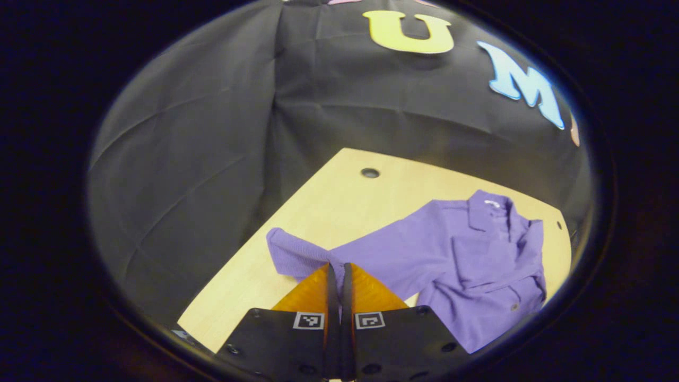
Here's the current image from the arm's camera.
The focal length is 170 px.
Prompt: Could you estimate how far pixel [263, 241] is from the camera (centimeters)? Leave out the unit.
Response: 29.2

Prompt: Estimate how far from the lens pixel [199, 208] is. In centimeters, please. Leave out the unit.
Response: 53.4

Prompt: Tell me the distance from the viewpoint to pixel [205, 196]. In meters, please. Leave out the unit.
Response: 0.558

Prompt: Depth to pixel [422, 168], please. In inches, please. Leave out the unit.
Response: 20.2

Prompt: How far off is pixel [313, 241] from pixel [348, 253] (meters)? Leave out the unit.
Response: 0.067

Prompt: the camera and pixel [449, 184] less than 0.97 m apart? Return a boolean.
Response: True

